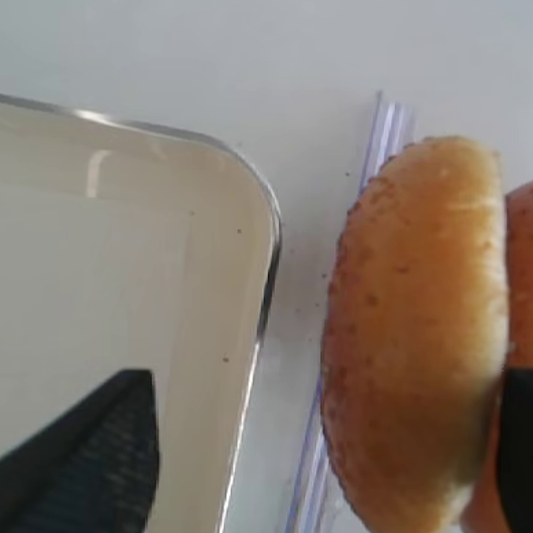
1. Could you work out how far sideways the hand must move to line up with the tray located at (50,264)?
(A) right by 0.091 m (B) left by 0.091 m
(B) left by 0.091 m
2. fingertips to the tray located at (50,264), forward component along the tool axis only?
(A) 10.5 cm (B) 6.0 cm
(A) 10.5 cm
